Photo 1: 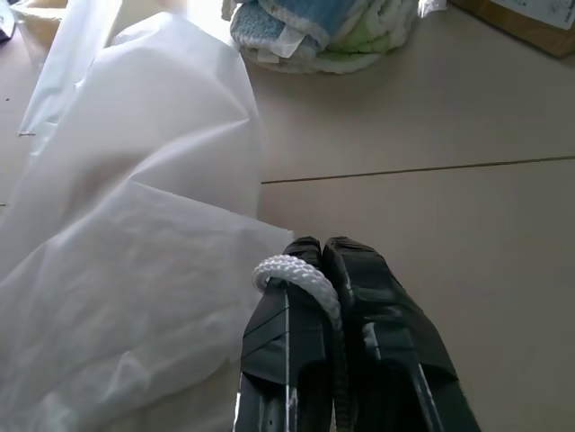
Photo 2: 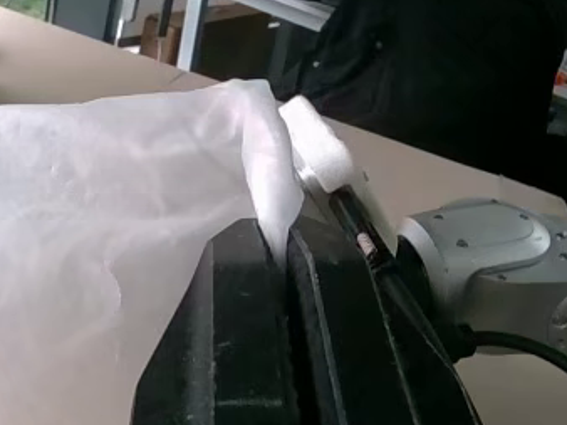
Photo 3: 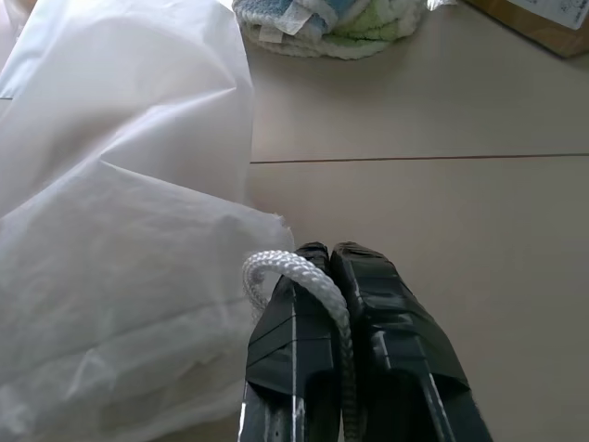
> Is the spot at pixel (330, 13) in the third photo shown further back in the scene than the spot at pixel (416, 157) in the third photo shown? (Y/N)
Y.
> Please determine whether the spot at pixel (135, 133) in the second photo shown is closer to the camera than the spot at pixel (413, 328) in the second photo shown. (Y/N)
N.
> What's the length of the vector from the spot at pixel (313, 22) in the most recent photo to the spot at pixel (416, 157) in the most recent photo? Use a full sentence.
The spot at pixel (313, 22) in the most recent photo and the spot at pixel (416, 157) in the most recent photo sit about 12.3 cm from each other.
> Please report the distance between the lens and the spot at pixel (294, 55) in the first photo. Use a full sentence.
The distance from the camera to the spot at pixel (294, 55) in the first photo is 28.3 cm.
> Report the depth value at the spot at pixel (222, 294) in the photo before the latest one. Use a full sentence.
The depth at the spot at pixel (222, 294) in the photo before the latest one is 7.0 cm.
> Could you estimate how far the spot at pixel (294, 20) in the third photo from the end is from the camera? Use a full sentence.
The z-distance from the camera to the spot at pixel (294, 20) in the third photo from the end is 25.0 cm.
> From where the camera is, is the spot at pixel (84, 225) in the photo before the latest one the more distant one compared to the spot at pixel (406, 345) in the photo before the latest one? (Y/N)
Y.
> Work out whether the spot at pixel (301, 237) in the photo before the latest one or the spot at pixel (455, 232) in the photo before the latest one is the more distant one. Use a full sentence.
Between the spot at pixel (301, 237) in the photo before the latest one and the spot at pixel (455, 232) in the photo before the latest one, the object deeper in the scene is the spot at pixel (455, 232) in the photo before the latest one.
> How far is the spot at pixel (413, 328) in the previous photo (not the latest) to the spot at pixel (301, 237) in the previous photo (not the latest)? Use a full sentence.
The Euclidean distance from the spot at pixel (413, 328) in the previous photo (not the latest) to the spot at pixel (301, 237) in the previous photo (not the latest) measures 1.8 cm.
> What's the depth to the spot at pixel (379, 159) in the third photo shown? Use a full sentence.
The spot at pixel (379, 159) in the third photo shown is at a depth of 22.2 cm.
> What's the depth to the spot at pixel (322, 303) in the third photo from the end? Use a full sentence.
The depth at the spot at pixel (322, 303) in the third photo from the end is 6.4 cm.
